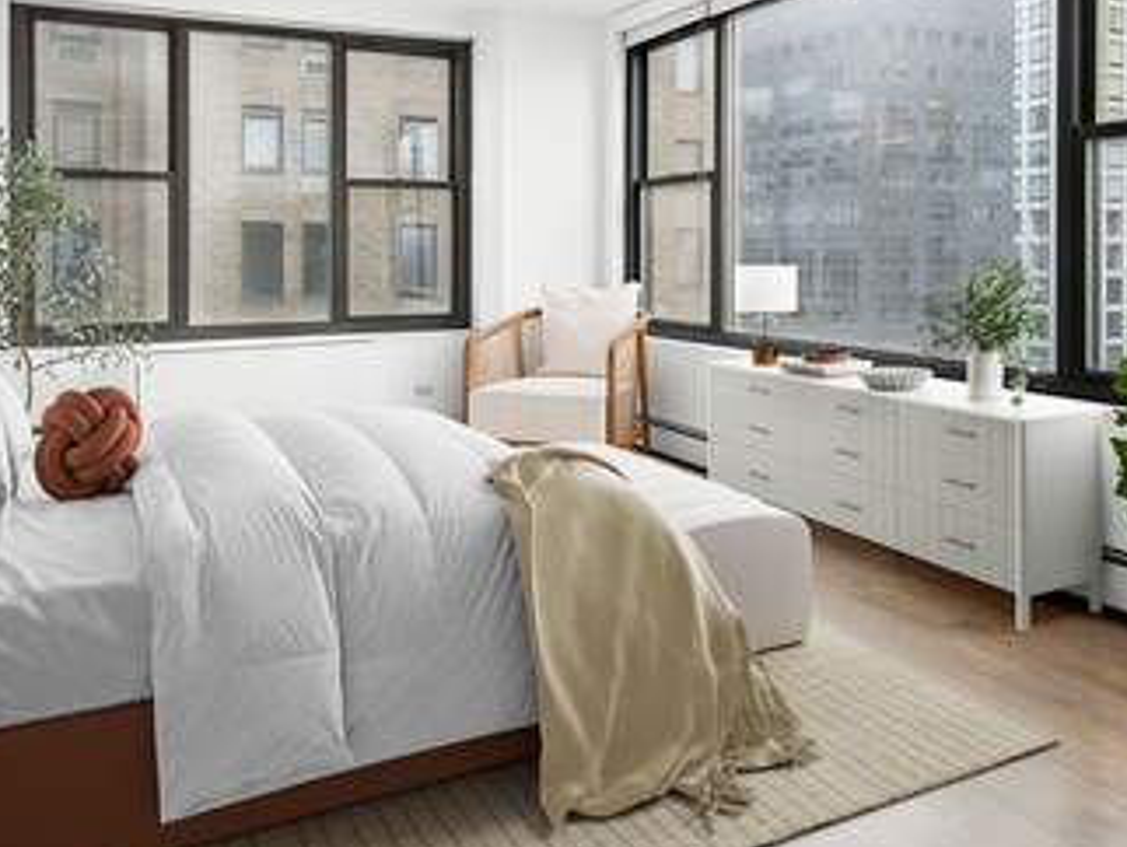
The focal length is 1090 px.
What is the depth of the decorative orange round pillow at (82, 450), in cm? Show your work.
Opposite edges: (88, 388), (88, 499)
Physical size ≈ 27.4 cm
Size in pixels = 499 - 388 = 111 px
Depth = focal length * physical size / size in pixels = 1090 * 27.4 / 111 = 269.1 cm
